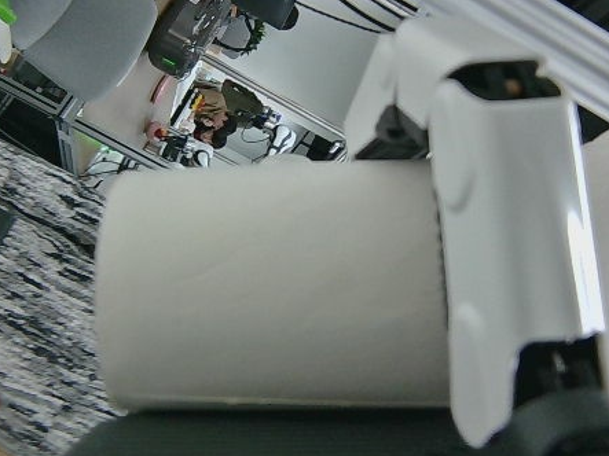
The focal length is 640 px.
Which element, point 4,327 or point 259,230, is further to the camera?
point 4,327

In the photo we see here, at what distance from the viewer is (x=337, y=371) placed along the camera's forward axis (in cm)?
10.2

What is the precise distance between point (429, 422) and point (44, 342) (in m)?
1.017

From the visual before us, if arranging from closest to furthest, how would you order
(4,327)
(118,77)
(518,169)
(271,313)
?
(518,169)
(271,313)
(4,327)
(118,77)

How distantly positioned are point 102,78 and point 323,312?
5.993 feet

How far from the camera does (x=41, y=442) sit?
1.036 meters

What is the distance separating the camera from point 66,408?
40.51 inches

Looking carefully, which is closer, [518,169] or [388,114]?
[518,169]

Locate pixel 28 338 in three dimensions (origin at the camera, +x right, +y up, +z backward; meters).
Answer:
(-0.433, -0.173, -1.001)

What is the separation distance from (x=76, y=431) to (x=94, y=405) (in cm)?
4.7

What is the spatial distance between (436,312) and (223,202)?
0.040 metres

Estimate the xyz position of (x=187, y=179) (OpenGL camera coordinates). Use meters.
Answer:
(-0.021, 0.009, -0.116)

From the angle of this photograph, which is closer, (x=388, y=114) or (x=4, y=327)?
(x=388, y=114)

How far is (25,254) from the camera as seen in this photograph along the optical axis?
102.7 cm

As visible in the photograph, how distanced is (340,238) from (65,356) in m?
1.022

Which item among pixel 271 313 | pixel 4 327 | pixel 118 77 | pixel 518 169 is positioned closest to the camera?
pixel 518 169

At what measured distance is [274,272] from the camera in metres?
0.103

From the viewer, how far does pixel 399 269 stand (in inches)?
4.02

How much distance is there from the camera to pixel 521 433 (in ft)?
0.247

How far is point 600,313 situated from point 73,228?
1.095 m

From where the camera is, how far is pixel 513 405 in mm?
79

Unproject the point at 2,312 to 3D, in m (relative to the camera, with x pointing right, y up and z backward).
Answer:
(-0.469, -0.131, -0.987)

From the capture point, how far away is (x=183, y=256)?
105 millimetres
